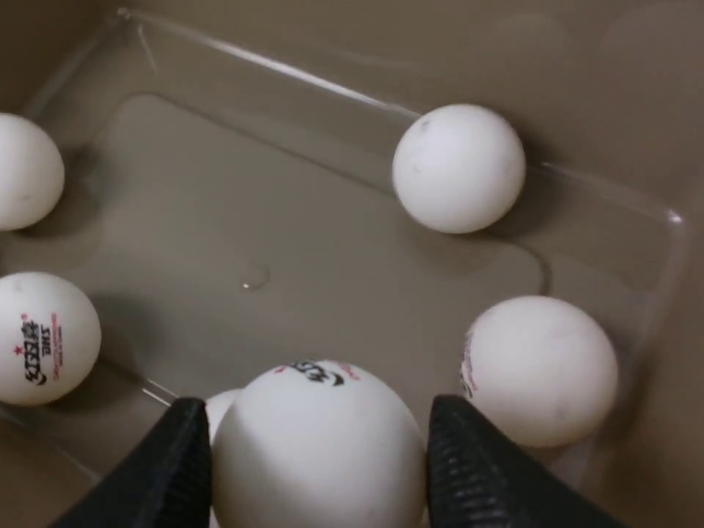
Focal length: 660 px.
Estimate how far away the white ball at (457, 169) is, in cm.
19.8
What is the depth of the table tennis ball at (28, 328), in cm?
18.9
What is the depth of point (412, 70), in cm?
24.0
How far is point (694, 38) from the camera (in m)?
0.180
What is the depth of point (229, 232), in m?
0.232
